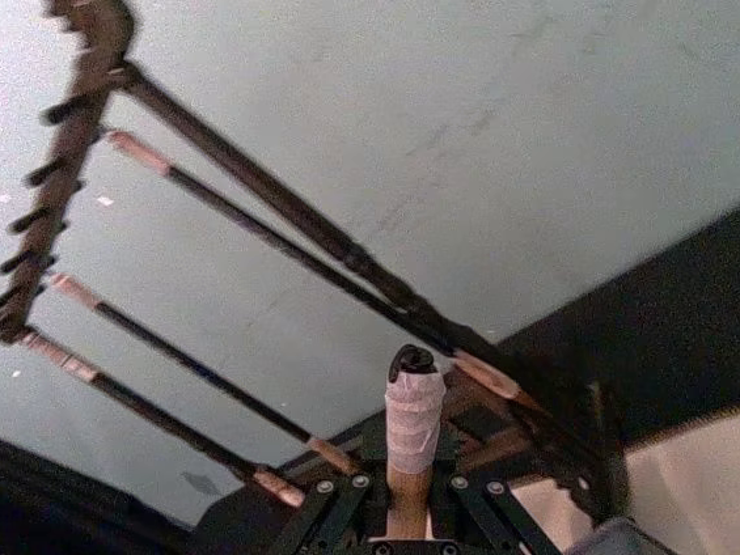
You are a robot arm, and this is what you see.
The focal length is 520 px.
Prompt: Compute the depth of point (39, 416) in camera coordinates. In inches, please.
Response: I'd estimate 33.0in.

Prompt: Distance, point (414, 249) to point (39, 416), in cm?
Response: roughly 73.8cm

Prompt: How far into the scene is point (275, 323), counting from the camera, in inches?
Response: Estimated at 21.6in.

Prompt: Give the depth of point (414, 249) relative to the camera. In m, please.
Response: I'd estimate 0.439m.

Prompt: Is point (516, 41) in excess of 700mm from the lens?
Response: No

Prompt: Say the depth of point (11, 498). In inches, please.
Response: It's about 35.6in away.

